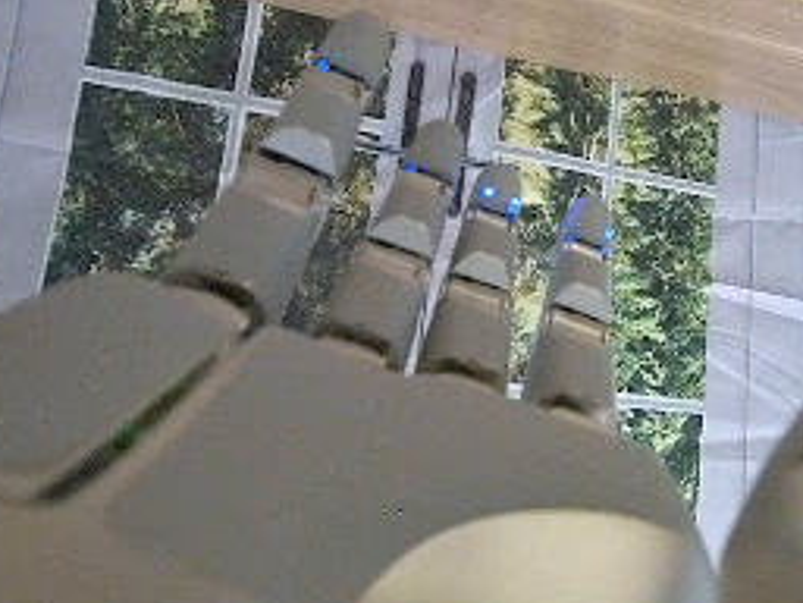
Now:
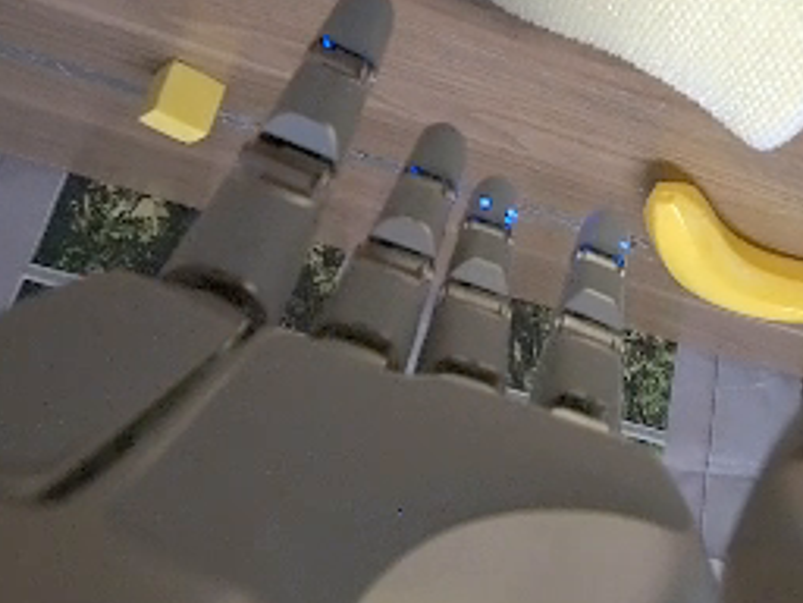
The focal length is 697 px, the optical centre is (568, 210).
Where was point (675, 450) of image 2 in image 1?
[725, 202]
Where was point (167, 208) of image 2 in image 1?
[211, 1]
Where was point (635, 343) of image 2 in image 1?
[682, 107]
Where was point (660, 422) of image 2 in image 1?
[709, 178]
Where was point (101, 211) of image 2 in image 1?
[146, 8]
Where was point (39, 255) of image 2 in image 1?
[92, 57]
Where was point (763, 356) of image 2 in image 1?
out of view
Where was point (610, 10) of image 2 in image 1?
out of view
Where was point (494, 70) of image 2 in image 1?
out of view
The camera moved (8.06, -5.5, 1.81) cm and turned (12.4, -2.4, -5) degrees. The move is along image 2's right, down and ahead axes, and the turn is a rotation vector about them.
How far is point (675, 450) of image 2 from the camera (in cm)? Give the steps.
In image 1: (725, 202)
Lens distortion: small, but non-square pixels can throw off triangulation
Depth by eye ≈ 67.5 cm
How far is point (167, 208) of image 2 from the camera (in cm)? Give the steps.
In image 1: (211, 1)
Lens distortion: small, but non-square pixels can throw off triangulation
Depth by eye ≈ 60.4 cm
